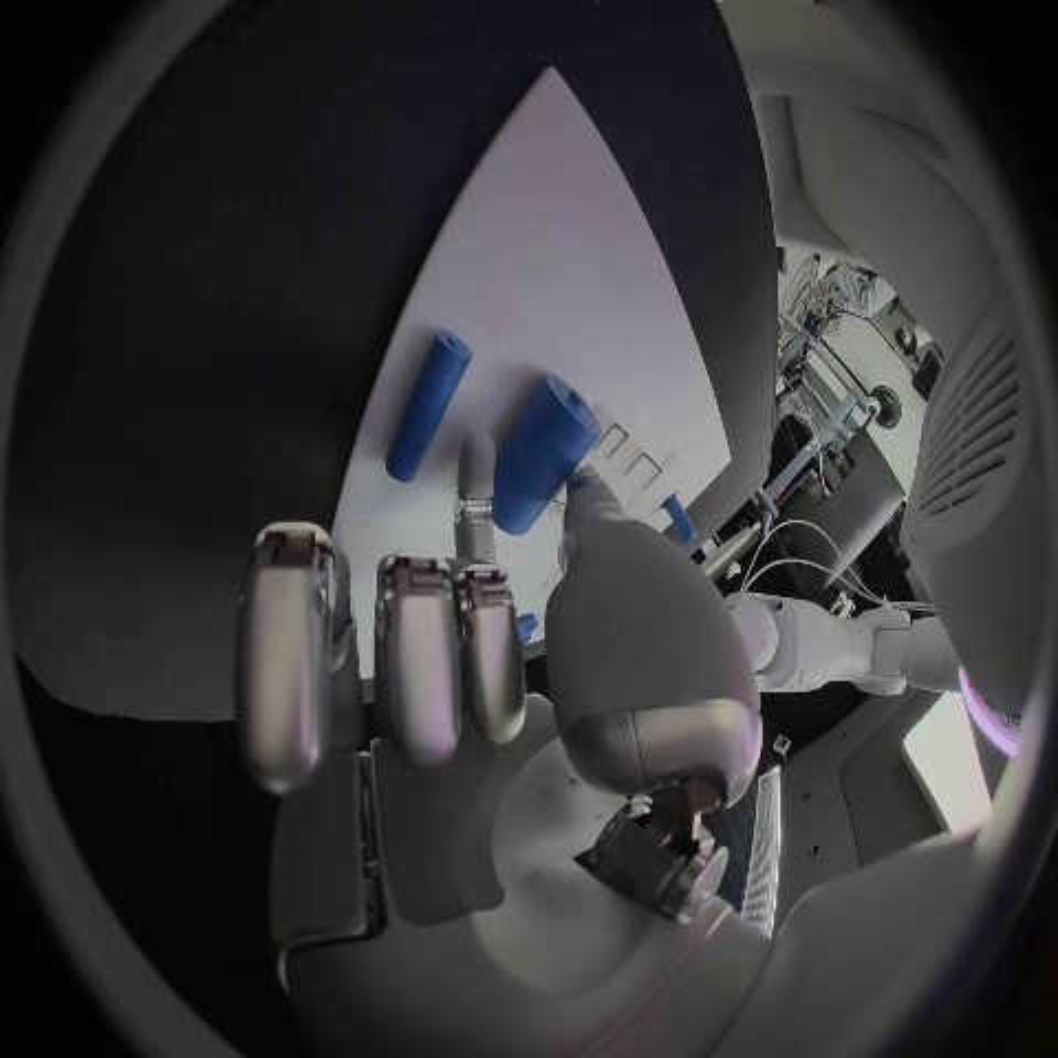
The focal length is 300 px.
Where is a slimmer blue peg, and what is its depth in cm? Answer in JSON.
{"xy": [428, 404], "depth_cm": 10.5}
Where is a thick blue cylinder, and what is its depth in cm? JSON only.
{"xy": [534, 452], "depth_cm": 12.9}
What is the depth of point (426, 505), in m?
0.156
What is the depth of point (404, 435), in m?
0.111
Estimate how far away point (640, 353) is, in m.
0.144
